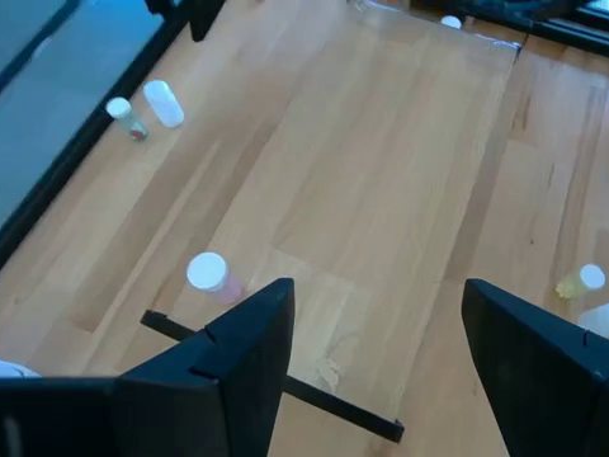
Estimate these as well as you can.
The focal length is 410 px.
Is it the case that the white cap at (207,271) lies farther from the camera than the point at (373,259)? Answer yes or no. no
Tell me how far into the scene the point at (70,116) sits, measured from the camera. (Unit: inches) 67.2in, roughly.
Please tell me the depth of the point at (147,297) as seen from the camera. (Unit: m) Close to 0.500m.
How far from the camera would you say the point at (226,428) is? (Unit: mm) The camera is 64mm from the point at (226,428).
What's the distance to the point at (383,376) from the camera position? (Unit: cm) The point at (383,376) sits about 30.9cm away.
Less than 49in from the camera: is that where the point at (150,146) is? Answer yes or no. yes
